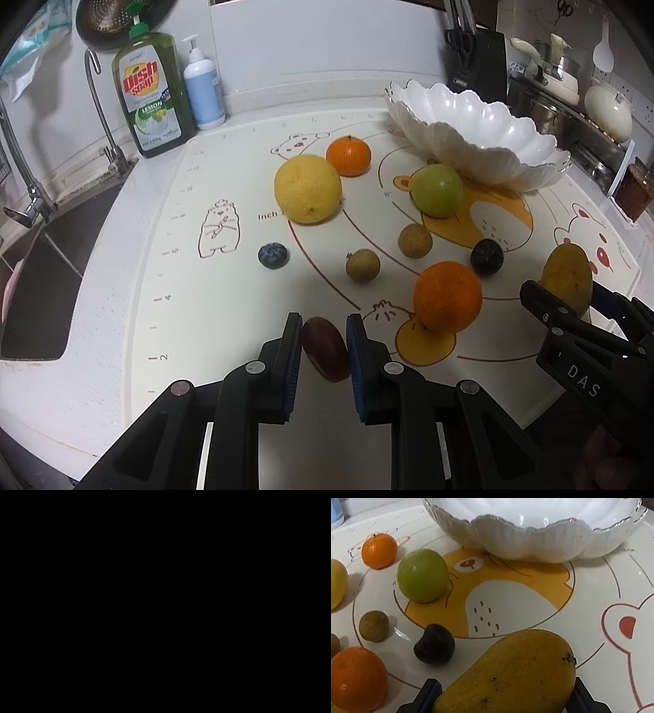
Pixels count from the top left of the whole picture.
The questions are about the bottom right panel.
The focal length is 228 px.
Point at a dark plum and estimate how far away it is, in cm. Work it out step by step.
Pixel: (435, 644)
Opposite edges: (421, 637), (452, 656)
Apparent span = √((452 − 421)² + (656 − 637)²) = 36 px
Real span ≈ 2.5 cm
Depth = focal length × real span ÷ apparent span = 228 × 2.5 ÷ 36 = 15.8 cm
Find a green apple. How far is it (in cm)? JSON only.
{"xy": [422, 576], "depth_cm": 18.0}
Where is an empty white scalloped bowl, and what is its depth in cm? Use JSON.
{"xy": [533, 515], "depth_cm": 31.9}
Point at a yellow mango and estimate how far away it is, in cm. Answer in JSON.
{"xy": [505, 692], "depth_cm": 8.9}
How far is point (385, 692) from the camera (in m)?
0.130
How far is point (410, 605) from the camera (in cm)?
20.1
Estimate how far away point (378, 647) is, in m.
0.169
